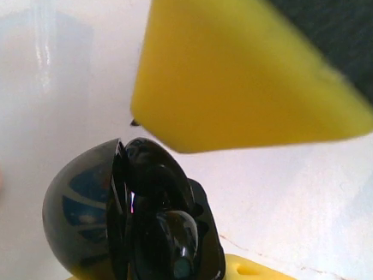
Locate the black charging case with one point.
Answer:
[86, 218]

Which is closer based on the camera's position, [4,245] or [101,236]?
[101,236]

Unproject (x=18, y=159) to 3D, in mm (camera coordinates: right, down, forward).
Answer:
(-102, 12, 201)

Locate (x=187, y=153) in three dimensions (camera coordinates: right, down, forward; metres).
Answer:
(0.000, 0.003, 0.067)

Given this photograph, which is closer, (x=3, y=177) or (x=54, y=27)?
(x=3, y=177)

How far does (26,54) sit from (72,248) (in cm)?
29.5

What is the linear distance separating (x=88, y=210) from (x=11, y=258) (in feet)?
0.379

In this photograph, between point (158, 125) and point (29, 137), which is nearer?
point (158, 125)

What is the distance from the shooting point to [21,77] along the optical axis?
0.905 ft

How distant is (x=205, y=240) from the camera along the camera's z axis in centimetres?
7.6

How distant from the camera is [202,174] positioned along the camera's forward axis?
23.2 centimetres

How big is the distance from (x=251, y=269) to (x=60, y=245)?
1.68 inches

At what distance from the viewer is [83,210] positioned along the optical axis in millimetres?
63

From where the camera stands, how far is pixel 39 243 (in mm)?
160

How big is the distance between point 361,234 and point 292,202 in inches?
1.90

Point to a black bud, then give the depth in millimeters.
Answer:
[179,246], 65 millimeters

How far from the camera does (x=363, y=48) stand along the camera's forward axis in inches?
1.57

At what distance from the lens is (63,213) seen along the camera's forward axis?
6.4 centimetres

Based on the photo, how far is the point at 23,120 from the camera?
0.232 meters
